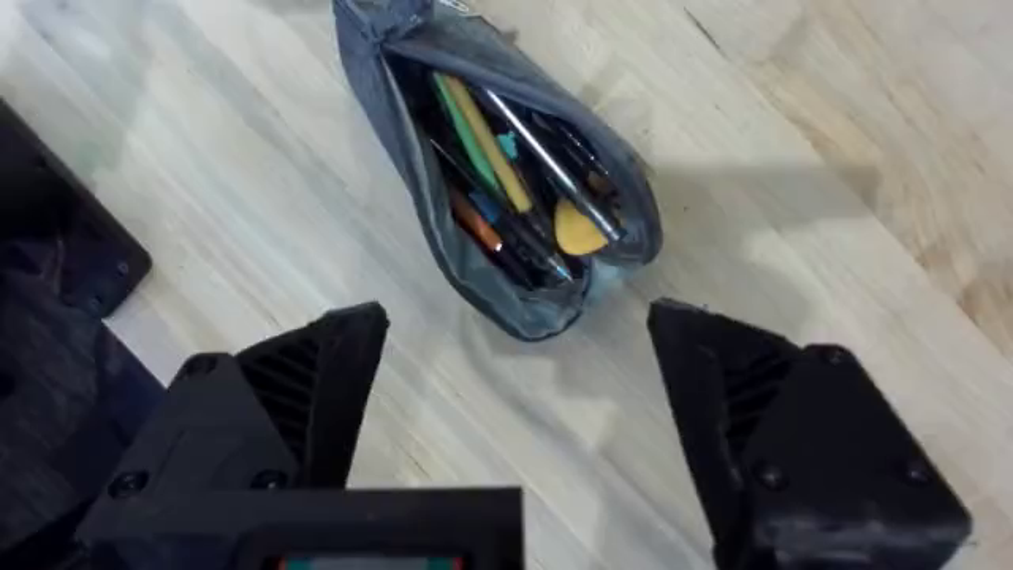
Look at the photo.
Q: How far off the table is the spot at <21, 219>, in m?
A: 0.04 m.
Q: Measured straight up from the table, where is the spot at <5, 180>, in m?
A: 0.04 m.
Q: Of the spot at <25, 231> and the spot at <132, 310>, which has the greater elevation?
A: The spot at <25, 231>.
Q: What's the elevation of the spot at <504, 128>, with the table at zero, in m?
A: 0.03 m.
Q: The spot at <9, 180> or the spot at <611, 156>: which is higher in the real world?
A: The spot at <611, 156>.
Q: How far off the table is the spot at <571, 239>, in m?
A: 0.03 m.
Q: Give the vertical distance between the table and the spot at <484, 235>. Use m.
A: 0.04 m.
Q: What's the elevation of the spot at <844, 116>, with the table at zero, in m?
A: 0.00 m.
